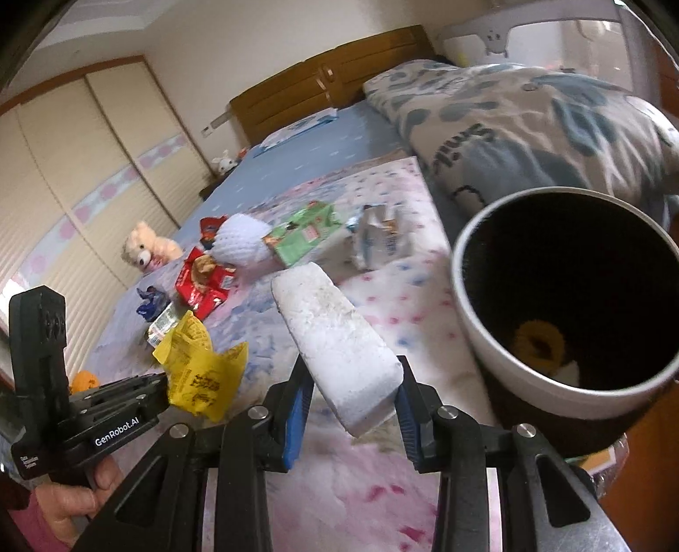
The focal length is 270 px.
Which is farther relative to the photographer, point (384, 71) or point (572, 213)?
point (384, 71)

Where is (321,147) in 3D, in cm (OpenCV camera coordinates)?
(-7.8, -54.2, 105.2)

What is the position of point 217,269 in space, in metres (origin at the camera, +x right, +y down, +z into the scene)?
(-0.142, -0.009, 0.293)

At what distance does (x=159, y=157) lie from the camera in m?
1.76

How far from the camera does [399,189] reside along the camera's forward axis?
31.5cm

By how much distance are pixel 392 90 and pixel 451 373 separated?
4.869 feet

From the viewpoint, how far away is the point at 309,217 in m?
0.29

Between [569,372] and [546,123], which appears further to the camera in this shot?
[546,123]

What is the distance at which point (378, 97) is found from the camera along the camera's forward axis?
4.018 feet

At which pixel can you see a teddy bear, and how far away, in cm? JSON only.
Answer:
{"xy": [145, 250], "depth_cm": 60.1}

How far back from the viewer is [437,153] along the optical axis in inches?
15.96

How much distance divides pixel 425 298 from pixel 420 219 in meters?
0.11

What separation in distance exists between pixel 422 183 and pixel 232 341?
0.984ft

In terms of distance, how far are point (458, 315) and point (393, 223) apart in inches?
3.32

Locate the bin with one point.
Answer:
(577,385)

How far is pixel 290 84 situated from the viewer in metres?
1.80

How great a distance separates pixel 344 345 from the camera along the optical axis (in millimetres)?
92

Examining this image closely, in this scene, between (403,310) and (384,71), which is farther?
(384,71)

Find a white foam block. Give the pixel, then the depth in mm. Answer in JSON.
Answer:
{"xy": [338, 341], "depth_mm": 93}

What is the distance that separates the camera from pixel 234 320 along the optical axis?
247 millimetres

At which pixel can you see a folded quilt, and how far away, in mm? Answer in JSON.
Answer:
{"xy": [542, 122], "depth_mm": 279}
